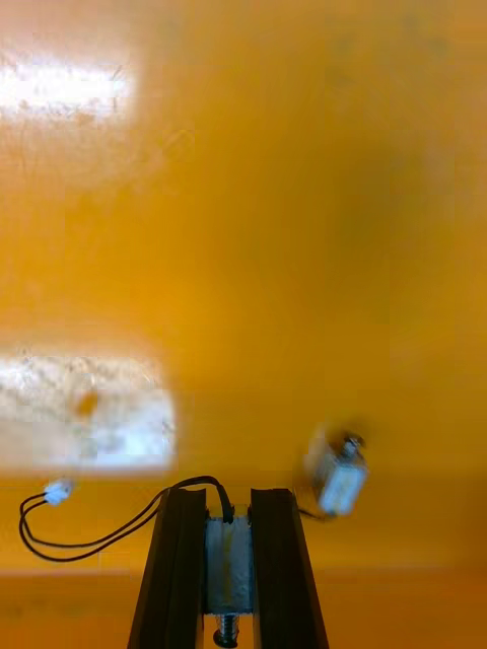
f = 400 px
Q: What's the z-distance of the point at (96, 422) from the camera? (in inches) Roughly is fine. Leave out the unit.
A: 5
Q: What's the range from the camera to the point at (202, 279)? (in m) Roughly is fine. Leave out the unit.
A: 0.10
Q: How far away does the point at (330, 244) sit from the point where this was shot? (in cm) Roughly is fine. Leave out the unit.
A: 10
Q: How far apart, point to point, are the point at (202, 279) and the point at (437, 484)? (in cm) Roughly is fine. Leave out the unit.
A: 12
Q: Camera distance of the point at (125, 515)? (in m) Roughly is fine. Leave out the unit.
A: 0.14
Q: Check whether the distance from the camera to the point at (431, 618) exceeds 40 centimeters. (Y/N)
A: N
